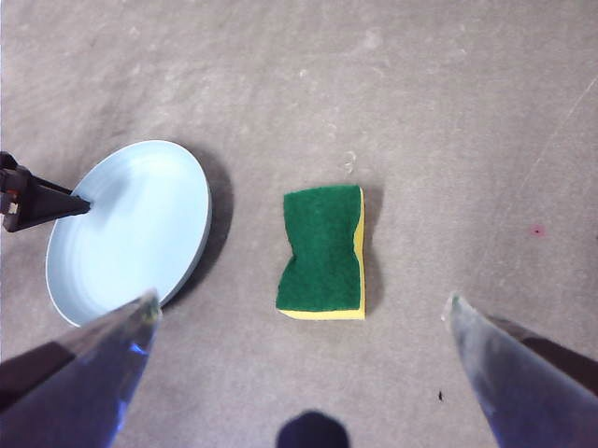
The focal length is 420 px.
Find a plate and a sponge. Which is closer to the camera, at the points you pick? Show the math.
Plate: pixel (132, 234), depth ≈ 43.7 cm
Sponge: pixel (322, 246), depth ≈ 31.9 cm
Depths: 31.9 < 43.7
Closer: sponge
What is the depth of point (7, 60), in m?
0.707
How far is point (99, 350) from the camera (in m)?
0.083
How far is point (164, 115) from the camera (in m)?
0.497
